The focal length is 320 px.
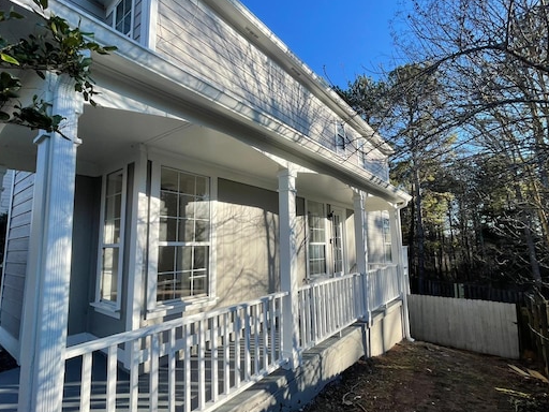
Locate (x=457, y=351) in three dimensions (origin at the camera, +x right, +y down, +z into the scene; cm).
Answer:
(455, 363, 796)

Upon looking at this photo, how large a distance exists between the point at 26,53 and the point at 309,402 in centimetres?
445

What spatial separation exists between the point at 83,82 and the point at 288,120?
200 inches

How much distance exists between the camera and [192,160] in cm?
445

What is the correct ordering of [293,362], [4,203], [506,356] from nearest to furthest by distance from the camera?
[293,362]
[506,356]
[4,203]

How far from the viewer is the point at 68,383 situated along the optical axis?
11.0ft

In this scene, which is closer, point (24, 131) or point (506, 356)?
point (24, 131)

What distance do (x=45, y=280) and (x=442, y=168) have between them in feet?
14.6

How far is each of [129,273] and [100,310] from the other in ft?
3.14

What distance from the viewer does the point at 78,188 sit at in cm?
452

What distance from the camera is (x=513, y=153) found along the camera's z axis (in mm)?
3857

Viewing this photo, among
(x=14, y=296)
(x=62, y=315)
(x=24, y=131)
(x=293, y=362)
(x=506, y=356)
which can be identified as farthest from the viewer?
(x=506, y=356)

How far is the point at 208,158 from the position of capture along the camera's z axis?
447 cm

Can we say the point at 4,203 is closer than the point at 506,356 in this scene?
No

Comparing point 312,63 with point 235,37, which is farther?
point 312,63

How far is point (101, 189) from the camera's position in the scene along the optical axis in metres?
4.56

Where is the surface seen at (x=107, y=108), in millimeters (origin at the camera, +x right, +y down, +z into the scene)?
(-1413, -820, 2662)

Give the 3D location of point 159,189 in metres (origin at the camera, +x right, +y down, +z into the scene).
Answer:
(-1.47, -0.21, 3.99)

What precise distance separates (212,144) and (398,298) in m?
6.97

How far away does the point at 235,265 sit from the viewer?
205 inches

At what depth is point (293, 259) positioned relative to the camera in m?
4.07

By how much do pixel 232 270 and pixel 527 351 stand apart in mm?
7320

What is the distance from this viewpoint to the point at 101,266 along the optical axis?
4.31m
